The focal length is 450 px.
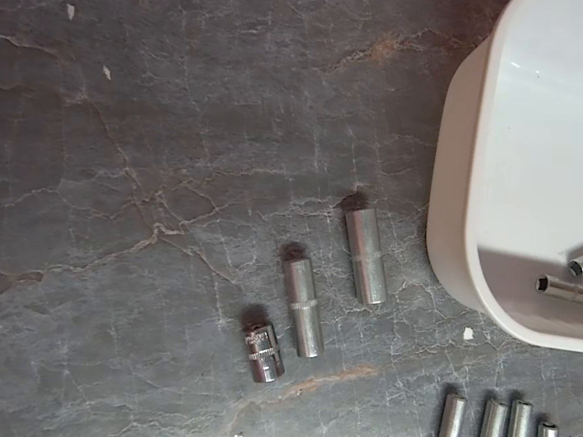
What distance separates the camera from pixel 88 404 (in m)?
0.218

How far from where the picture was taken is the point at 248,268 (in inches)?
9.26

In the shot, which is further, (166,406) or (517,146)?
(517,146)

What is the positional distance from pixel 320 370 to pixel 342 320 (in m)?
0.028

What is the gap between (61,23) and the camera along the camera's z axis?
0.747ft

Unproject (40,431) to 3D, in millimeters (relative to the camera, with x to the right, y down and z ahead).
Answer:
(-116, 94, 214)

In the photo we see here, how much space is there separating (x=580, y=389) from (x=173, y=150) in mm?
283

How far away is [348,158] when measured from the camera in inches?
9.78

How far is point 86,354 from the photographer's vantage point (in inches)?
8.63

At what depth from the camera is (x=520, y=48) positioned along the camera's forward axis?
26.4 cm

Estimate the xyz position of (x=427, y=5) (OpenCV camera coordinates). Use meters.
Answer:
(0.079, -0.113, 0.262)

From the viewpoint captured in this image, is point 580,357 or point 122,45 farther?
point 580,357

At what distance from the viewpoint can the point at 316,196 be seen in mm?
244

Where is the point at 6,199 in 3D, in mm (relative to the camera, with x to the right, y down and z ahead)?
(-128, -7, 218)

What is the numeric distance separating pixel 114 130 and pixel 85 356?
10.2 cm

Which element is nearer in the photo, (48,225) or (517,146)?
(48,225)

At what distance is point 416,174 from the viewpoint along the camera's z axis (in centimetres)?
25.5

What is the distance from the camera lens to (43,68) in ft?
0.738

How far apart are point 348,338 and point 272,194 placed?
0.085 metres

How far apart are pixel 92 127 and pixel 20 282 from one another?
0.075 metres

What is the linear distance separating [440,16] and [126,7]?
16.8cm
